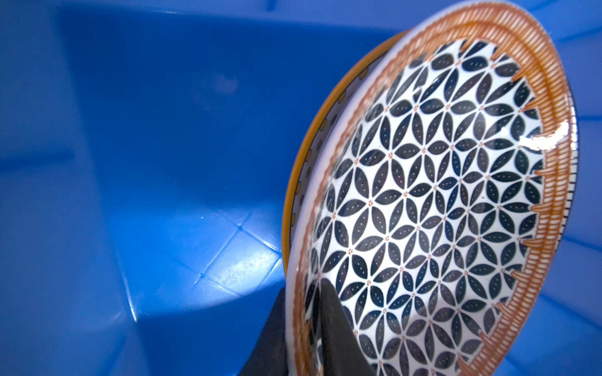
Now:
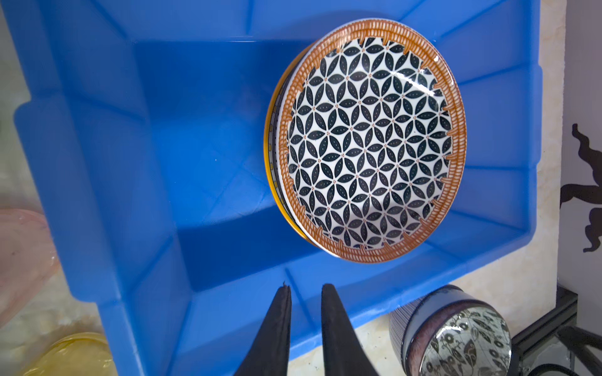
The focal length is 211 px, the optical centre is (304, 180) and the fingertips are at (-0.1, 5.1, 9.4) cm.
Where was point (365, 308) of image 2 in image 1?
out of view
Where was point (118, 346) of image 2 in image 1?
out of view
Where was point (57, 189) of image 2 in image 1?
out of view
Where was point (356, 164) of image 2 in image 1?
[402, 251]
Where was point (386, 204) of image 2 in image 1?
[433, 305]
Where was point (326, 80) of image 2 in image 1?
[388, 110]
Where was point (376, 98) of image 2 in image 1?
[446, 144]
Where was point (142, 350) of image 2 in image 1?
out of view
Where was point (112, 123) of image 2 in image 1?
out of view
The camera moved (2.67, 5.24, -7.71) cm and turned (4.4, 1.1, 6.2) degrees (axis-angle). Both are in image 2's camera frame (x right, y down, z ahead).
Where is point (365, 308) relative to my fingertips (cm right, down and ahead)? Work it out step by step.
Match in image 1: out of view, so can't triangulate
Estimated depth ≈ 16.2 cm
Right of the camera ≈ 4.7 cm
Down from the camera ≈ 9.2 cm
Offset = (right, down, depth) − fingertips = (4.7, 9.2, 16.2) − (-0.1, 5.1, 9.4) = (4.8, 4.1, 6.8) cm
If I closed now, would that point be between the fingertips? no
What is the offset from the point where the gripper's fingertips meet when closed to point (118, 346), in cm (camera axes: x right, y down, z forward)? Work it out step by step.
Match in image 1: out of view, so can't triangulate
Estimated depth ≈ 10.7 cm
Right of the camera ≈ -9.5 cm
Down from the camera ≈ 7.9 cm
Offset = (right, down, depth) − fingertips = (-9.5, 7.9, 10.7) − (-0.1, 5.1, 9.4) = (-9.4, 2.8, 1.3) cm
If I closed now, would that point be between the fingertips? no
